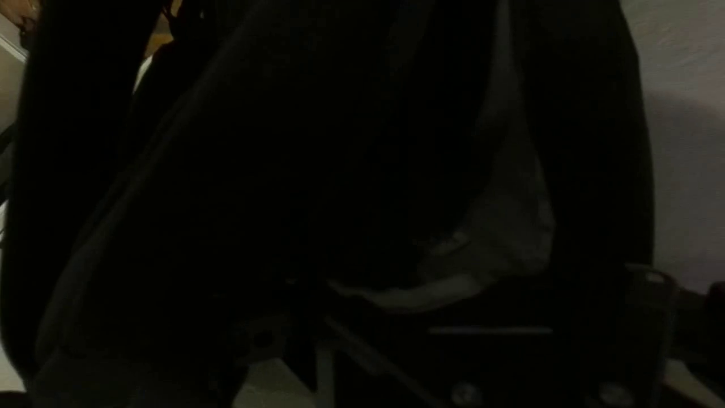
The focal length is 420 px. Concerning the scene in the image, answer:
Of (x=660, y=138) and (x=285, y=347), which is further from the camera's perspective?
(x=660, y=138)

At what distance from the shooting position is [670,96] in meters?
0.23

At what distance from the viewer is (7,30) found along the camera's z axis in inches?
105.38

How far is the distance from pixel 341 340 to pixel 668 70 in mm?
260

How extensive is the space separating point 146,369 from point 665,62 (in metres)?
0.30

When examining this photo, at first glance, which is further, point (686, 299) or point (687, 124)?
point (687, 124)

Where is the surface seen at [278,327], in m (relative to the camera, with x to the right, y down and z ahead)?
(-0.024, 0.034, 0.116)

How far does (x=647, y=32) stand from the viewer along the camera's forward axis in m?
0.27

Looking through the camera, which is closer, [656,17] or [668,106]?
[668,106]

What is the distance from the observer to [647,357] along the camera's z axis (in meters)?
0.08

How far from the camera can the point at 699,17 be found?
0.828 feet

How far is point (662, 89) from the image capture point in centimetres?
23.7

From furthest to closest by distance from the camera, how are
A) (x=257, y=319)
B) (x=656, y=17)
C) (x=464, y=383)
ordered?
(x=656, y=17) > (x=257, y=319) > (x=464, y=383)

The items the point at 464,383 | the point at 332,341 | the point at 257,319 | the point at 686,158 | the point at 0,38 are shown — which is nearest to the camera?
the point at 464,383

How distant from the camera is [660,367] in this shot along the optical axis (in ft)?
0.25

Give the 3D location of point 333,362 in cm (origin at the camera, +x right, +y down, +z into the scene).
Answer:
(-0.7, 3.7, 9.9)

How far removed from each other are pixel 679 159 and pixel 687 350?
0.472ft

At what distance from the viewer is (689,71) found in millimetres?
235

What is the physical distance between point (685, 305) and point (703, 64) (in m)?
0.19

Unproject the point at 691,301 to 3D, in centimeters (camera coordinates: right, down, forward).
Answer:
(9.0, 2.7, 11.5)

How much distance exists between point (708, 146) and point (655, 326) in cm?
17.7

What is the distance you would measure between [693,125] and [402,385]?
233 mm

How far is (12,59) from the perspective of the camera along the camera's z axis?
2.70m
